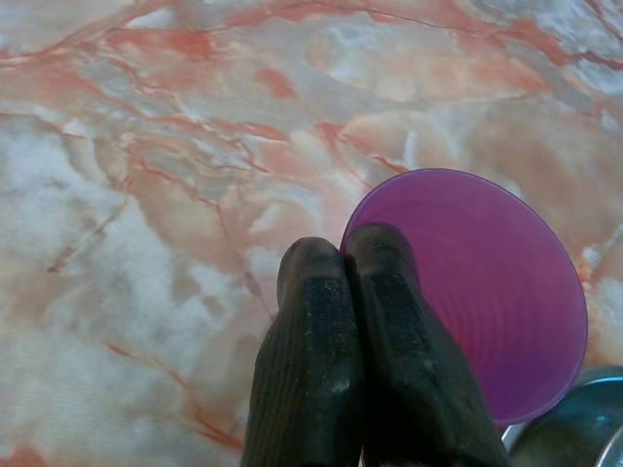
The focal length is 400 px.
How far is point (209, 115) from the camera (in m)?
0.22
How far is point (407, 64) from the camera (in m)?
0.28
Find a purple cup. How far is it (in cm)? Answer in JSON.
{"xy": [500, 281], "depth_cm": 13.4}
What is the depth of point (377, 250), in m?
0.09
